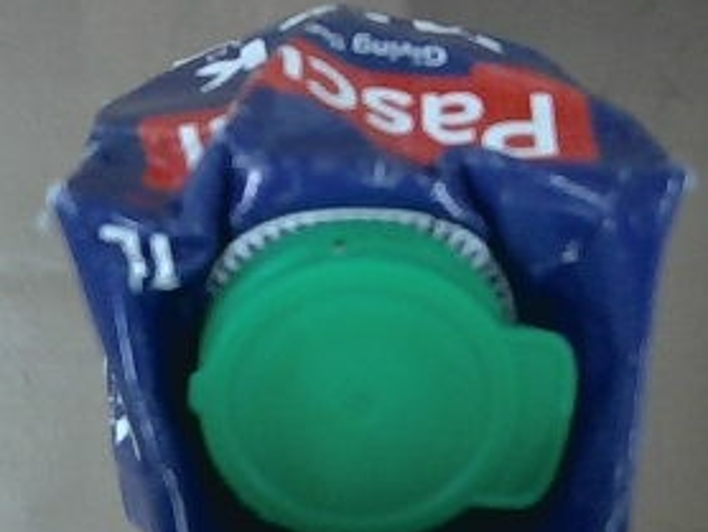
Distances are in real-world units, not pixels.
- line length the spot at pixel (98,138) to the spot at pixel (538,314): 55 millimetres.
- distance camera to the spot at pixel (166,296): 113 millimetres.
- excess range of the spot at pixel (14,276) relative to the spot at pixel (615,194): 305 millimetres.
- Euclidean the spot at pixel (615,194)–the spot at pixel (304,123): 33 millimetres.
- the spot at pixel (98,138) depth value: 136 millimetres.
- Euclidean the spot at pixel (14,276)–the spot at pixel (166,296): 326 millimetres.
